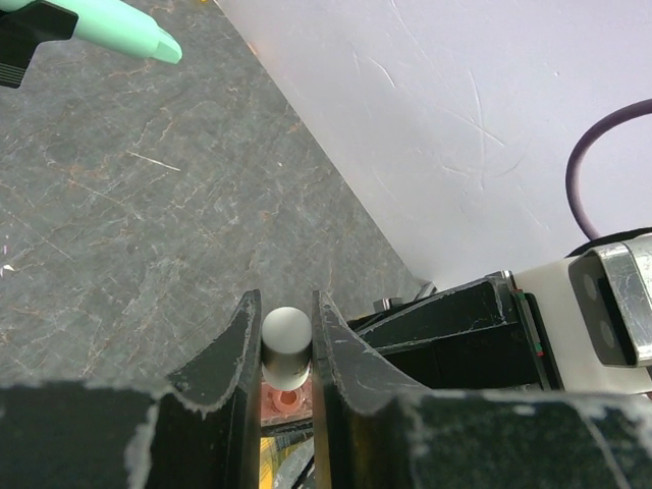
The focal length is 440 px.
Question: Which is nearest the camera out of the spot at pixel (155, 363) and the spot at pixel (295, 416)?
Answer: spot at pixel (295, 416)

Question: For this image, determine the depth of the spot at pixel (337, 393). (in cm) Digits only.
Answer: 6.8

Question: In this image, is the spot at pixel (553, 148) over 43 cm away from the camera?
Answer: Yes.

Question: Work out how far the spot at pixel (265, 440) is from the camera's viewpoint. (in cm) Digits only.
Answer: 39.4

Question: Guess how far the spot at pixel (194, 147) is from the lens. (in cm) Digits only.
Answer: 59.3

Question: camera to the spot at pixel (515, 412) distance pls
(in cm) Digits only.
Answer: 3.4

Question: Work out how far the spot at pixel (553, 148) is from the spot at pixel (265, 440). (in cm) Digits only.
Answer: 61.1

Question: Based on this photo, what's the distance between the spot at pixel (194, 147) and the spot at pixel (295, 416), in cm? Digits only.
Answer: 48.3

